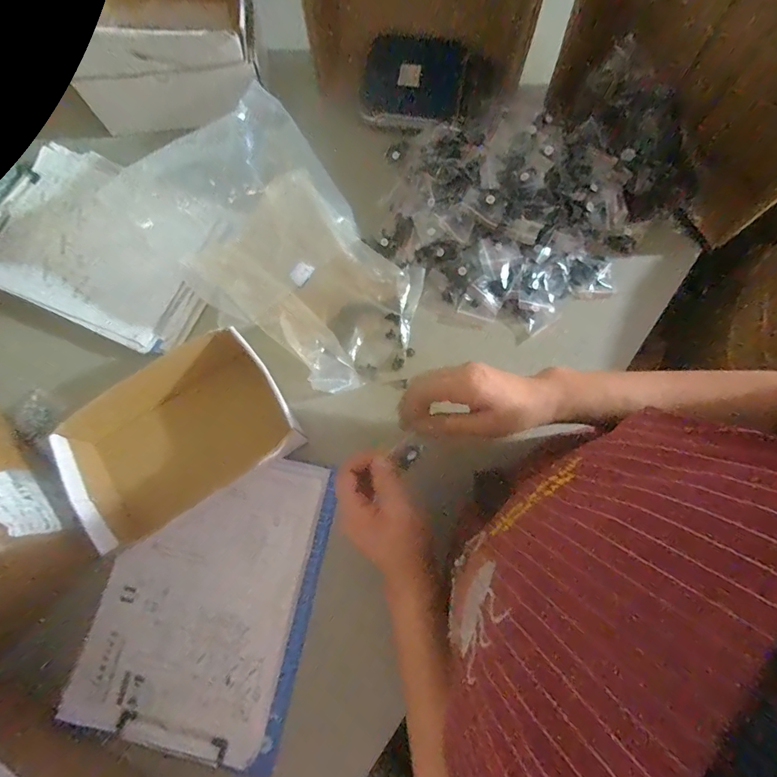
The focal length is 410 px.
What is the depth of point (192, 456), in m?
0.433
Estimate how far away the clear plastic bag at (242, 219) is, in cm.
48.8
